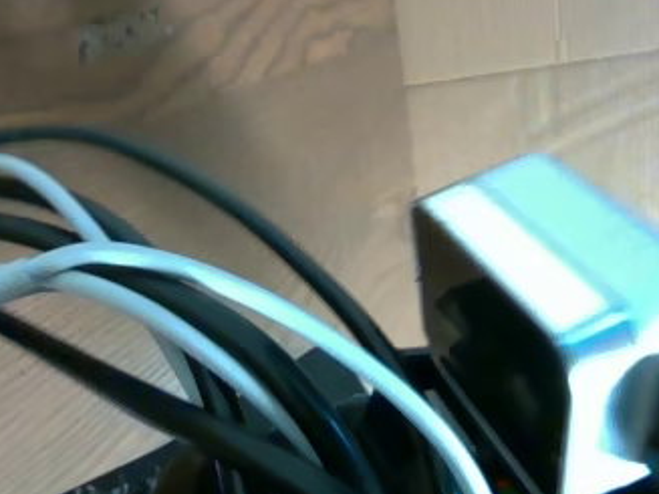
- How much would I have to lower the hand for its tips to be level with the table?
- The tool tip's height over the table is 16.9cm.
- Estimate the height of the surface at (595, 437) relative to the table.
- The surface at (595, 437) is 21.5cm above the table.
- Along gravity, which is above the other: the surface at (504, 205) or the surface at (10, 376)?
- The one that's higher is the surface at (504, 205).
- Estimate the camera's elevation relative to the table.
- The camera is 21.7cm above the table.
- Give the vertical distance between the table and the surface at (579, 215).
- Measured up from the table, the surface at (579, 215) is at 21.3cm.
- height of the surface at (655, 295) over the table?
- The surface at (655, 295) is 22.2cm above the table.
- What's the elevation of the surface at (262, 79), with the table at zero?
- Measured up from the table, the surface at (262, 79) is at 0.0cm.
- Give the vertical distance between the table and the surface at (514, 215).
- The surface at (514, 215) is 20.4cm above the table.
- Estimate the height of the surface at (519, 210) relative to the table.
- Relative to the table, the height of the surface at (519, 210) is 20.5cm.
